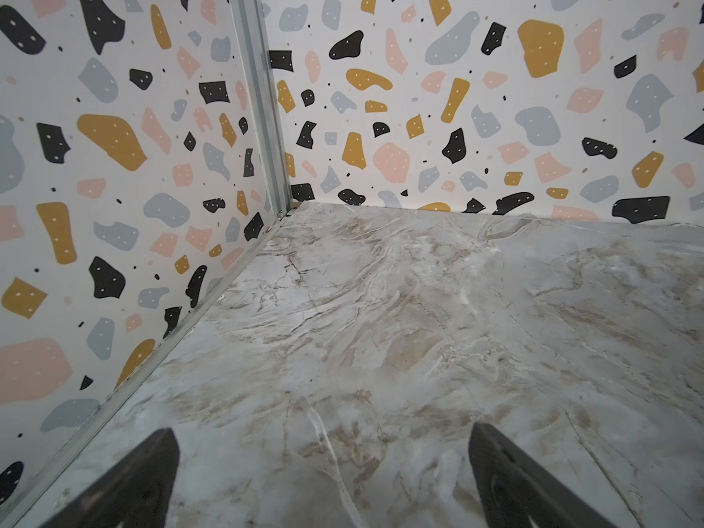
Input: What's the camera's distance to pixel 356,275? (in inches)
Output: 13.7 inches
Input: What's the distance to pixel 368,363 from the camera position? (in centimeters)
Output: 25.1 centimeters
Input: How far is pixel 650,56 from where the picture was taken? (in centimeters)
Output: 36.4 centimeters
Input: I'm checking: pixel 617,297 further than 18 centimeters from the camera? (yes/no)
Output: yes
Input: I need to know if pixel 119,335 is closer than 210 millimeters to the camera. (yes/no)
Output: no
